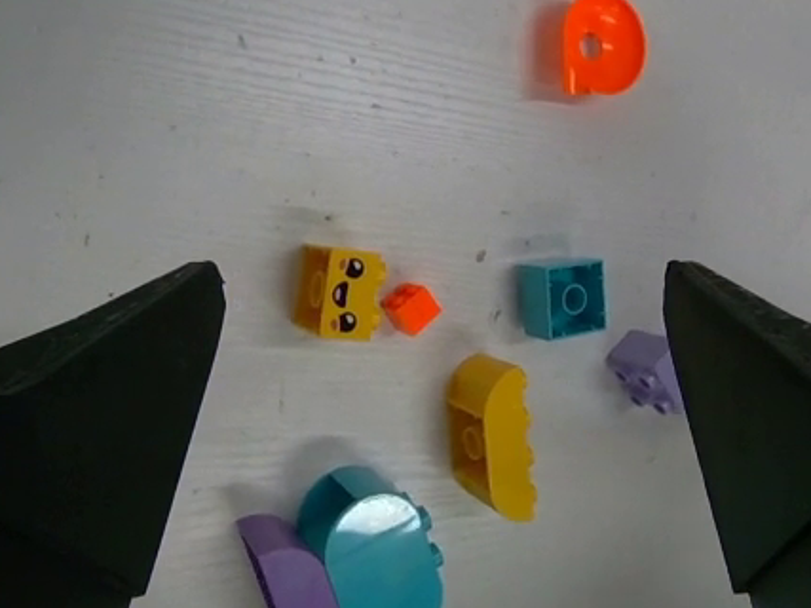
Which direction and how far sideways to align the fingertips with the yellow face block at [340, 280]?
=> 1.5 in left.
Which direction and how far sideways to align the fingertips with the teal block at [561, 291]?
=> 1.8 in right.
Which direction and how far sideways to align the fingertips with the purple block at [295, 584]?
=> 2.1 in left.
how far ahead along the gripper direction is the yellow face block at [340, 280]
=> 2.3 in.
